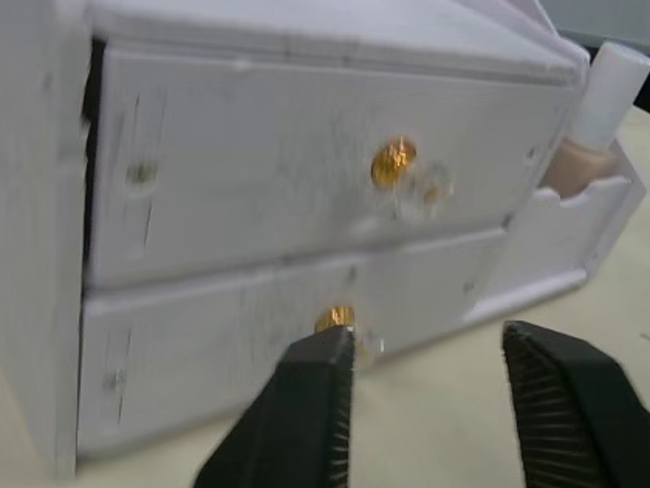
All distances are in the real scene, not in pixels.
How long would a straight line from the spot at x=70, y=75 to the spot at x=619, y=386 be? Answer: 9.4 centimeters
Are the camera and the spot at x=601, y=161 less than 16 centimeters apart? Answer yes or no. Answer: No
What's the spatial distance between the spot at x=601, y=161 and the spot at x=50, y=457? Answer: 25.5 centimeters
In terms of distance to the camera, which is greater: the spot at x=285, y=361 or the spot at x=70, y=75? Answer: The spot at x=70, y=75
What's the distance to the spot at x=290, y=332 from the camera position? Answer: 17.4 centimeters
